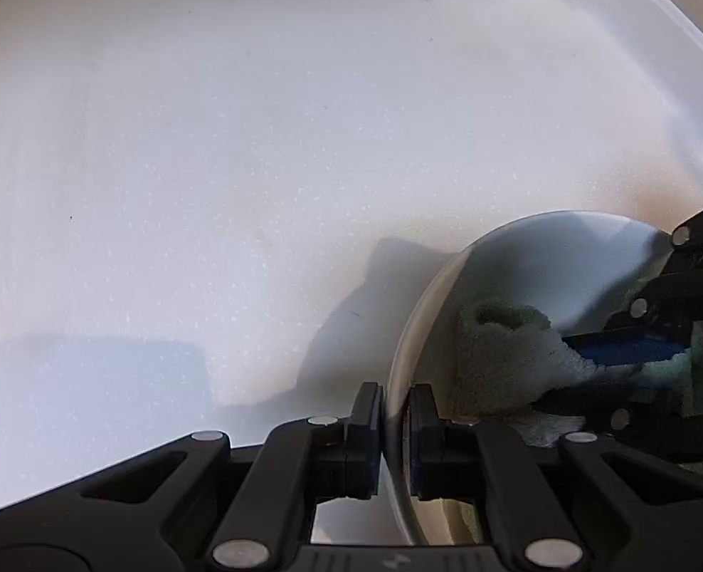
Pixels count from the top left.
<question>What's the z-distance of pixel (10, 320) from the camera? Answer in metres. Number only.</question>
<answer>0.153</answer>
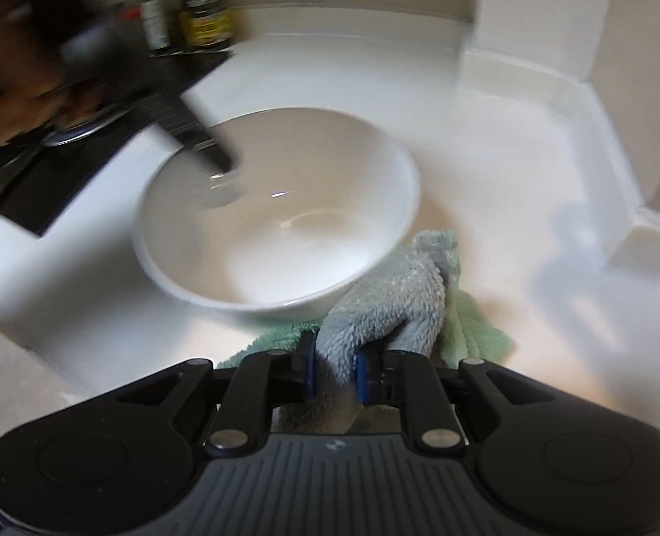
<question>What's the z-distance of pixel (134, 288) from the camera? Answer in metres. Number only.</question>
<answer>0.186</answer>
